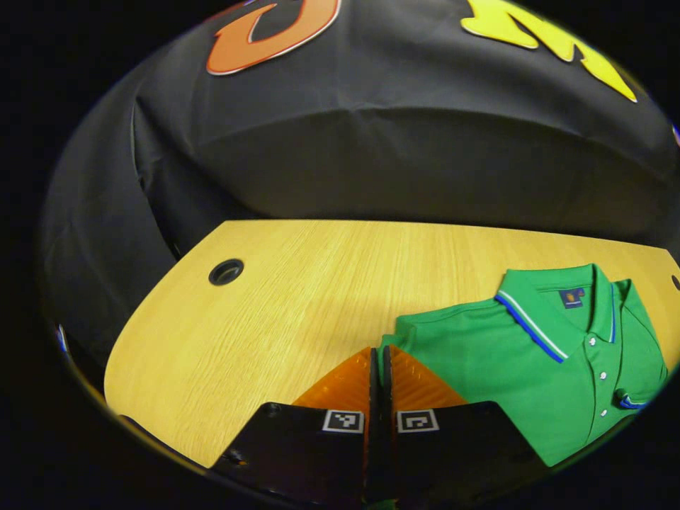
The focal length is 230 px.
**Is the surface at column 376, row 374 more in the foreground than the surface at column 333, row 233? True or false?**
True

**depth of the surface at column 419, row 125
[inches]**
About 8.2 inches

**i need the depth for the surface at column 423, row 174
[inches]**
About 9.8 inches

**Could you check which is nearer to the camera, the surface at column 222, row 217 or the surface at column 504, row 194?**
The surface at column 504, row 194

**Between the surface at column 504, row 194 and the surface at column 560, row 212, how far is it, in inches?**
About 4.1 inches

**Between the surface at column 333, row 233 and the surface at column 419, row 125, how far is it, in inches?**
About 7.4 inches

